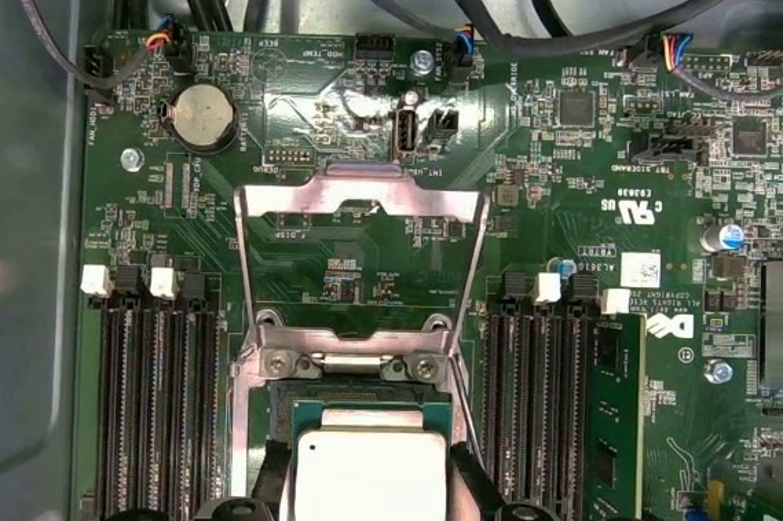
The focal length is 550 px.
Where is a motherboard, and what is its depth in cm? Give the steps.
Location: (558, 226)
Endpoints: (82, 271), (767, 323)
Size in pixels = √((767 - 82)² + (323 - 271)²) = 687 px
True size ≈ 22.3 cm
Depth = focal length × true size / size in pixels = 550 × 22.3 / 687 = 17.9 cm
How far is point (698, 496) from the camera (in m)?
0.18
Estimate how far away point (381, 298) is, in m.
0.18
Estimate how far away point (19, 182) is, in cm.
15.3
